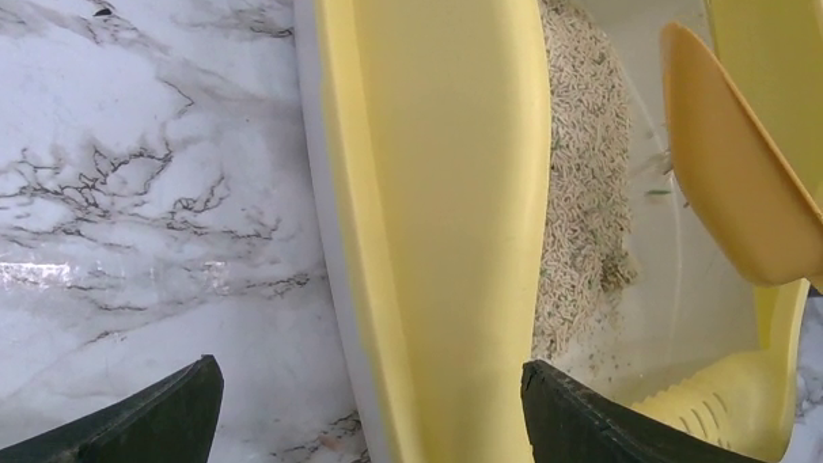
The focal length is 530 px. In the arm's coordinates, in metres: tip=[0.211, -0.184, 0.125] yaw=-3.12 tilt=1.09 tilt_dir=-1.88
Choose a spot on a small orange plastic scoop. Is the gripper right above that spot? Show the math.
Small orange plastic scoop: pixel (743, 190)
Spot straight below the gripper: (246, 372)
Error right in the image: about 0.111 m
Error up in the image: about 0.060 m
Image right, in the arm's axes = (cos(yaw), sin(yaw)) = (cos(-3.12), sin(-3.12)) = (-1.000, -0.022)
Image up, in the arm's axes = (-sin(yaw), cos(yaw)) = (0.022, -1.000)
Move = error right * image right + error up * image up = 0.111 * (-1.000, -0.022) + 0.060 * (0.022, -1.000) = (-0.110, -0.062) m
Goal = tip + move = (0.211, -0.184) + (-0.110, -0.062) = (0.101, -0.246) m
Distance to move = sqrt((-0.110)^2 + (-0.062)^2) = 0.126 m
Lined up (within 0.02 m)? 0.126 >= 0.02, so no
